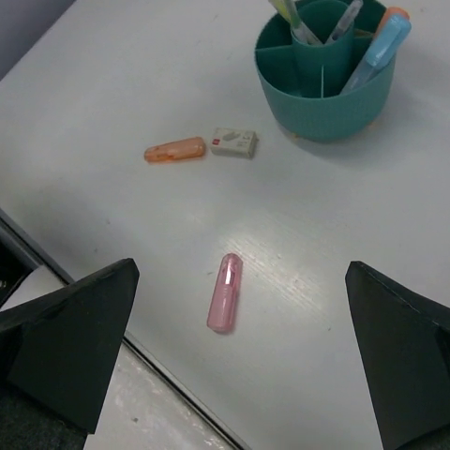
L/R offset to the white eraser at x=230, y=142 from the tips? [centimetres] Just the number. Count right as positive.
-2.6
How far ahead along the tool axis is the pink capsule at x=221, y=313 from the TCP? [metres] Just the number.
0.095
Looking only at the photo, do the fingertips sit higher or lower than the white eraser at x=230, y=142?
Lower
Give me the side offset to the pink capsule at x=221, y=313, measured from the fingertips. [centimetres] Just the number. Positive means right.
-2.9
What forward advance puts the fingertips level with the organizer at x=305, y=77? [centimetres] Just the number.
29.5
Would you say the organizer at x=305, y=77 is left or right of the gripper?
right
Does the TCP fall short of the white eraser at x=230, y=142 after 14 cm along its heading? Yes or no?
Yes
